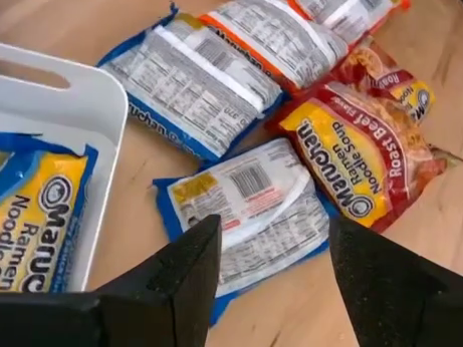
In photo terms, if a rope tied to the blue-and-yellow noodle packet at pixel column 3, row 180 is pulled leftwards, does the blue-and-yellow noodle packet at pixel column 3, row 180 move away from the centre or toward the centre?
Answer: away from the centre
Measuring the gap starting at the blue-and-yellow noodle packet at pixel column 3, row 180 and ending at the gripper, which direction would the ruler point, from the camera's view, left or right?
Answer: right
